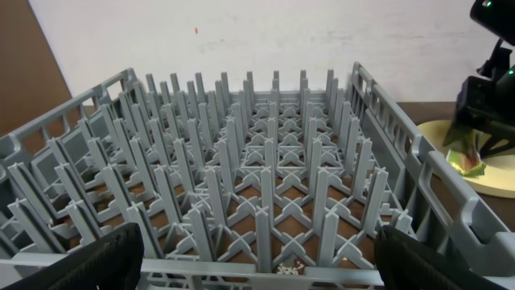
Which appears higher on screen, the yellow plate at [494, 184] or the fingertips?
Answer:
In the picture, the yellow plate at [494, 184] appears higher than the fingertips.
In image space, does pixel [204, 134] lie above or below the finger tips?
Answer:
In the picture, pixel [204, 134] is above the finger tips.
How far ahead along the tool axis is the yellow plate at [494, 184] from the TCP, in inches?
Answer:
About 8.3 inches along the axis.
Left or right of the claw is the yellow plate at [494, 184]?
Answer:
The yellow plate at [494, 184]? right.
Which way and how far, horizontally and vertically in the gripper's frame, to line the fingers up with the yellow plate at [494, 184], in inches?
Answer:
Move the gripper 12.1 inches to the right and 4.8 inches down.
